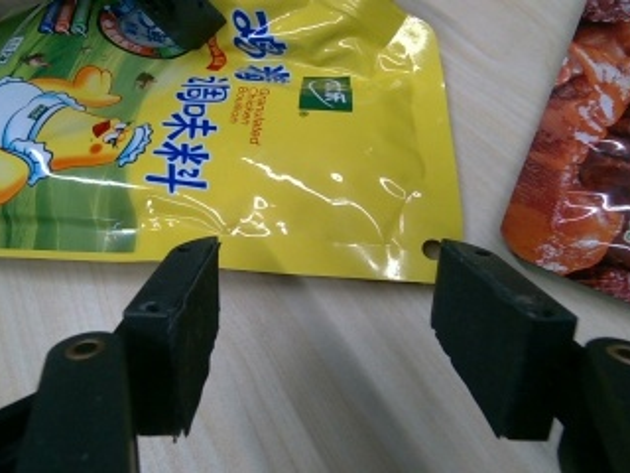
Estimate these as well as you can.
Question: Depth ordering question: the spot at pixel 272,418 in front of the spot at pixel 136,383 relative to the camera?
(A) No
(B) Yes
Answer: (A)

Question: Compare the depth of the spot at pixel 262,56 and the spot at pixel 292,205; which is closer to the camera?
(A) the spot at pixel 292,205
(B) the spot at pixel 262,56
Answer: (A)

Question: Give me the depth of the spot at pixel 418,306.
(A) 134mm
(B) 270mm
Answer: (A)

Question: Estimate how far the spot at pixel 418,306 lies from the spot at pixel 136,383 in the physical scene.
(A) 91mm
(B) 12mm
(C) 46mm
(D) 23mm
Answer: (A)

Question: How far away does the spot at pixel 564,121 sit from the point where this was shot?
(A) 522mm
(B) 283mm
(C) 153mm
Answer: (C)

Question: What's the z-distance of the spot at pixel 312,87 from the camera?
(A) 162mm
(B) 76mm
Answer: (A)

